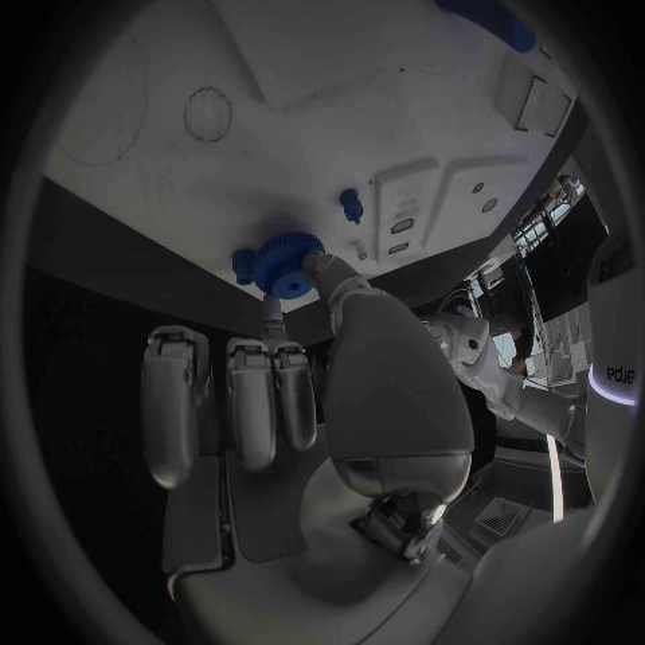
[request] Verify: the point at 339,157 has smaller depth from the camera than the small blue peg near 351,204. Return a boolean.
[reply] True
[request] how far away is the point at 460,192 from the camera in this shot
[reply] 12.2 cm
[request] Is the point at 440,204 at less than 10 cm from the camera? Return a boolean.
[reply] False
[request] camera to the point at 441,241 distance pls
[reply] 20.4 cm
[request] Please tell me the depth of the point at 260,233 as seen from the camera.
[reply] 13.4 cm
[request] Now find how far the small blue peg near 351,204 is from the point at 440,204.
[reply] 9.9 cm
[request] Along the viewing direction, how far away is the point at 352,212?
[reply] 12.0 cm
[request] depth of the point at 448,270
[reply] 33.2 cm
